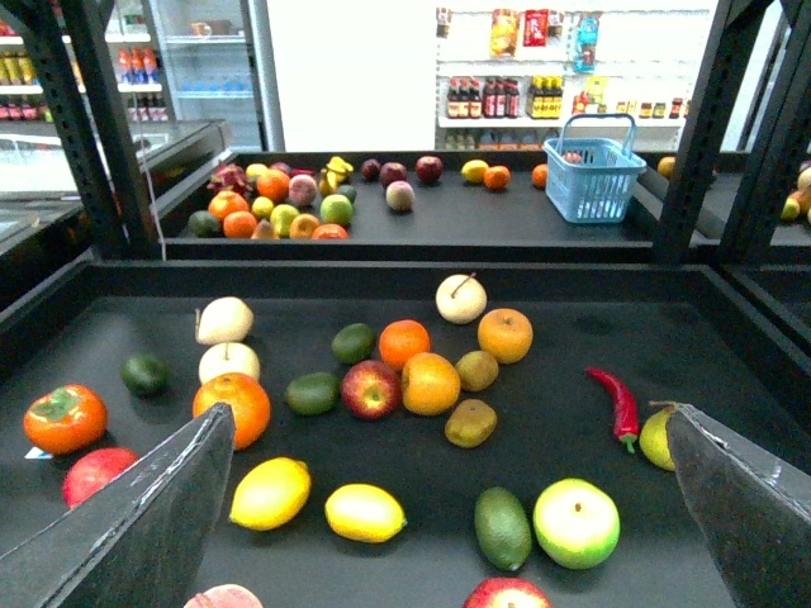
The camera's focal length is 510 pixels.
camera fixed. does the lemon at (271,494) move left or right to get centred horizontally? right
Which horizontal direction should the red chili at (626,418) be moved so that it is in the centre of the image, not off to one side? left
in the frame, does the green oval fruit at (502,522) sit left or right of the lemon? right
